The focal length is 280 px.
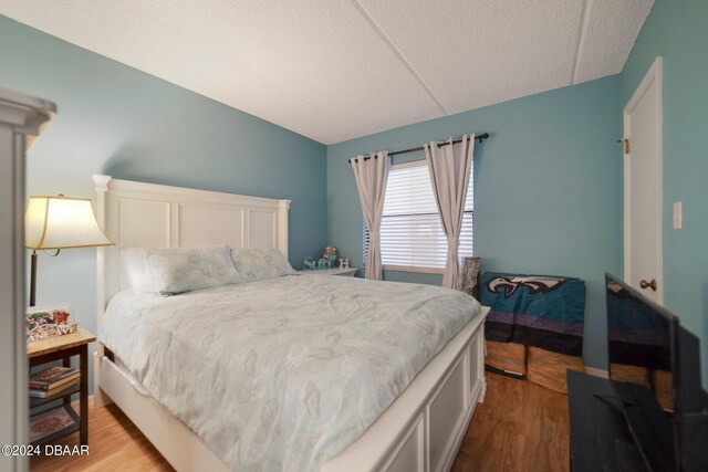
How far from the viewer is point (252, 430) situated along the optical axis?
91cm

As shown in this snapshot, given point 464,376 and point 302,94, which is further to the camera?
point 302,94

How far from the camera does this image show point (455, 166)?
298 centimetres

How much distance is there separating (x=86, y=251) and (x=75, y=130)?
0.83 metres

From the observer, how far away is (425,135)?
3.27 meters

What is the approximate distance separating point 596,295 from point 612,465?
203 centimetres

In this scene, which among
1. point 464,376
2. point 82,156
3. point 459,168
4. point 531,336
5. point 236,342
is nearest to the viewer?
point 236,342

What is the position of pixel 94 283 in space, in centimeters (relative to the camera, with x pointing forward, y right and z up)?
(202, -186, -34)

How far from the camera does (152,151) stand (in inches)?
92.0

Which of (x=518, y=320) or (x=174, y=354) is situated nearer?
(x=174, y=354)

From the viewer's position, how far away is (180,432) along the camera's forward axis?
1249mm

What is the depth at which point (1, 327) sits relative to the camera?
0.38 meters

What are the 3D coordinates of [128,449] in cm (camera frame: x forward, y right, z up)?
(160, -128, -121)

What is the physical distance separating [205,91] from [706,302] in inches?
136

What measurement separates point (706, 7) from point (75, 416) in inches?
141

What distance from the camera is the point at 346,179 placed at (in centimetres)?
389

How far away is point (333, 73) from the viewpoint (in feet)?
7.57

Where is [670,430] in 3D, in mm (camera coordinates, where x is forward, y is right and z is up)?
(643, 723, -444)

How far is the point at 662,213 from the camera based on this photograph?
4.80ft

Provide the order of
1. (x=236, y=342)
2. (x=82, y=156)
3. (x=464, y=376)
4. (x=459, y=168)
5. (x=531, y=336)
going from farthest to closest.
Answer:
(x=459, y=168) > (x=531, y=336) > (x=82, y=156) > (x=464, y=376) > (x=236, y=342)

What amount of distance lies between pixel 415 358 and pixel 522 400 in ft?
5.14

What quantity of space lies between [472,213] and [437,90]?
50.5 inches

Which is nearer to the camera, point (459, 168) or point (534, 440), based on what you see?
point (534, 440)
